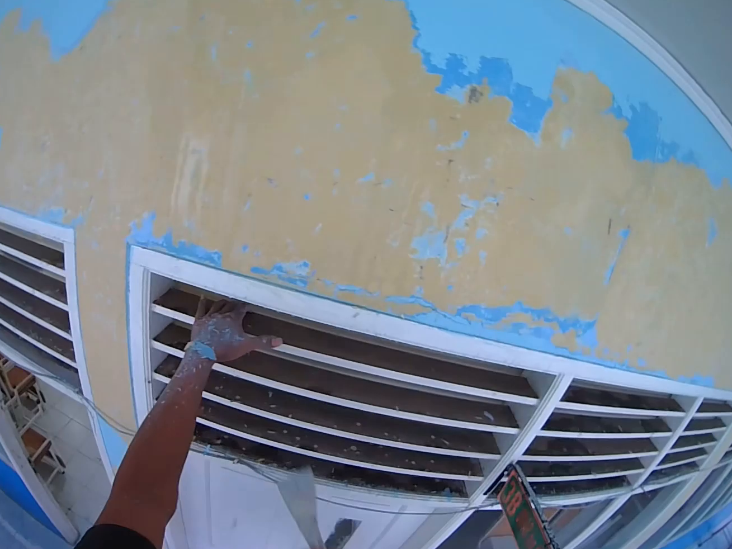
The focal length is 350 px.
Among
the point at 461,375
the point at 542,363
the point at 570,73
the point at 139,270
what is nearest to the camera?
the point at 570,73

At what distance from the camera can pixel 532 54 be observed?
0.405m

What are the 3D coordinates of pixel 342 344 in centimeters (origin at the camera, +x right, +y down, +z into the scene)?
(-4.2, 13.1, 63.1)

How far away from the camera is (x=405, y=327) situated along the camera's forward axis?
1.775 feet

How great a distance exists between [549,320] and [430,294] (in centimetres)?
23.2

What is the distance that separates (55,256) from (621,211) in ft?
3.942

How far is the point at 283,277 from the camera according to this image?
0.514 m

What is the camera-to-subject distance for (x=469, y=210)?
484 mm

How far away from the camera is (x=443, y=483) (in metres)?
0.766

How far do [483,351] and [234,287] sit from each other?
17.11 inches

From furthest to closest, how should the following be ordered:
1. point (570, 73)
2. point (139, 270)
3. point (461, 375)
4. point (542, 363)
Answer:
point (461, 375) > point (542, 363) > point (139, 270) > point (570, 73)

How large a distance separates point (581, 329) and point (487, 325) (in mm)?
211

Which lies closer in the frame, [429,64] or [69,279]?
[429,64]

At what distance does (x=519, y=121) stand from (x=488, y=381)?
0.484 meters

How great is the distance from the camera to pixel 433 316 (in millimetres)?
535

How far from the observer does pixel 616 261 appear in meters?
0.511

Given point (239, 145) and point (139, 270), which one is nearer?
point (239, 145)

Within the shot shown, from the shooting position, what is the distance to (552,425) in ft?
2.162

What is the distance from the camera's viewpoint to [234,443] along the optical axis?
70.3 centimetres

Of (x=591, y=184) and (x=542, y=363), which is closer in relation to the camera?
(x=591, y=184)

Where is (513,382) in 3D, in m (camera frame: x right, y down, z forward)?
(0.315, 0.224, 0.655)

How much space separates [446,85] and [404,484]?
85.1 centimetres

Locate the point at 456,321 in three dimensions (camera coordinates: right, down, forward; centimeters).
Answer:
(14.7, 7.5, 53.8)
